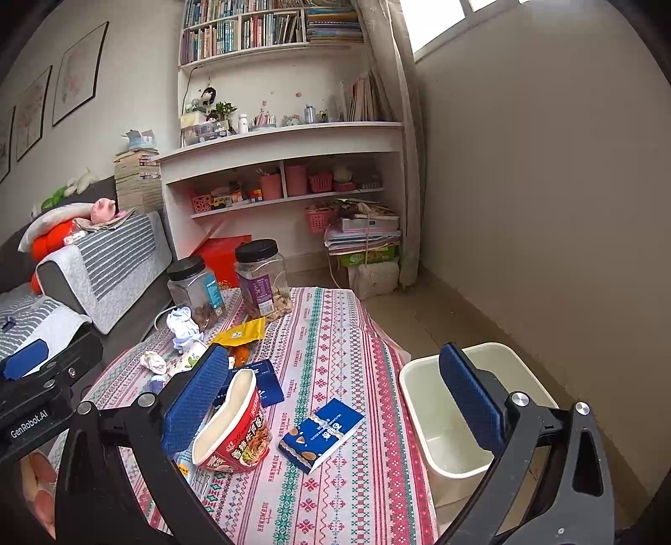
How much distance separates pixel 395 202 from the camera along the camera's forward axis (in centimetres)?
111.3

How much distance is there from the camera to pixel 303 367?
416mm

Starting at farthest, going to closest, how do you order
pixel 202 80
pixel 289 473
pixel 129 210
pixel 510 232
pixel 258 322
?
pixel 202 80
pixel 129 210
pixel 510 232
pixel 258 322
pixel 289 473

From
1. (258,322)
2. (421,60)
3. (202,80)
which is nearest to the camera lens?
(258,322)

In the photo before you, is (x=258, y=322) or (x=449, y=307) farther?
(x=449, y=307)

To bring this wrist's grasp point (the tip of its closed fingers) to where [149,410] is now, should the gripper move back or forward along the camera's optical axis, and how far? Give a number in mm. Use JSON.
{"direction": "back", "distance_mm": 73}

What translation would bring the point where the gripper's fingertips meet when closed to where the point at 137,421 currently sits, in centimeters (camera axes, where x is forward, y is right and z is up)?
(-7.8, -6.1, -0.8)

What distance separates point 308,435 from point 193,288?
388 mm

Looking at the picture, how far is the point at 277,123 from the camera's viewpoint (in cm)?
116.8

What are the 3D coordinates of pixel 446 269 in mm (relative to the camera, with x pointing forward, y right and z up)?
(1001, 456, 17)

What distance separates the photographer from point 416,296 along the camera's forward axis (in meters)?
1.11

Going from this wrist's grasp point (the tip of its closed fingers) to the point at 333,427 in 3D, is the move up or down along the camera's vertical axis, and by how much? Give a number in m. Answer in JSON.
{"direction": "down", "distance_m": 0.156}

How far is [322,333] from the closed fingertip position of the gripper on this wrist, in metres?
0.38

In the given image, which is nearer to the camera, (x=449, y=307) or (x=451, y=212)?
(x=451, y=212)

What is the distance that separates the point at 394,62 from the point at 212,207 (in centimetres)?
105.7

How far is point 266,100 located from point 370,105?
0.56 m

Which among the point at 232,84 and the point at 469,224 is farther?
the point at 232,84

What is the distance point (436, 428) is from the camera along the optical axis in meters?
0.46

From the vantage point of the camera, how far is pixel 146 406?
0.06 meters

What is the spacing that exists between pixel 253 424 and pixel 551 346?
69.7 cm

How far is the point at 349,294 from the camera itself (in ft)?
2.18

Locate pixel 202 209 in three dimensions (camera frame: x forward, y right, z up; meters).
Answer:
(1.141, -0.665, 0.320)

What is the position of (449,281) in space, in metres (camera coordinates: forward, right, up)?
(0.990, 0.467, -0.029)

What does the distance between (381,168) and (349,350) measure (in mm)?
1006

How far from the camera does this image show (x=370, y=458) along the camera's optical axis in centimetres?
25.2

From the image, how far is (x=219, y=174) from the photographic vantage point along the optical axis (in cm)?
118.2

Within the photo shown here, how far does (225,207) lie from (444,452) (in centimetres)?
125.1
